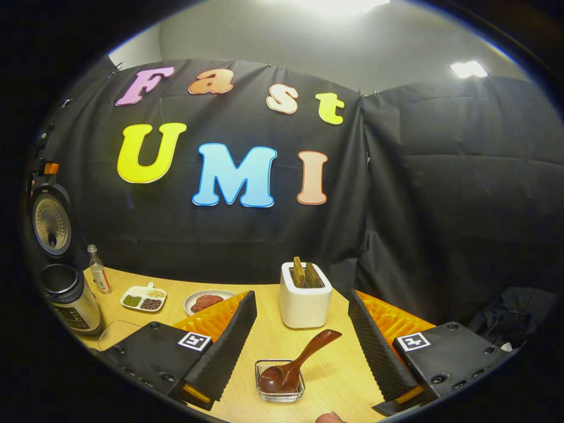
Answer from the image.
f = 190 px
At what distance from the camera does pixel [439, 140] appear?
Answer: 23.7 inches
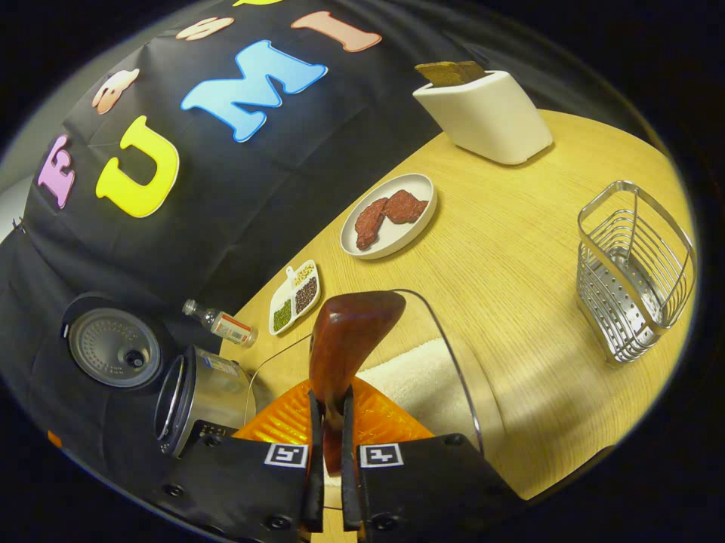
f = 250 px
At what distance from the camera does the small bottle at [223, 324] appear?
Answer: 17.7 inches
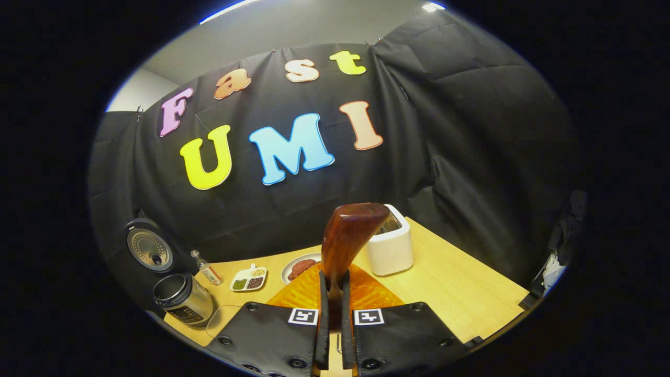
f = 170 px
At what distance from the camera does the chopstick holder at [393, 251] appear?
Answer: 14.9 inches
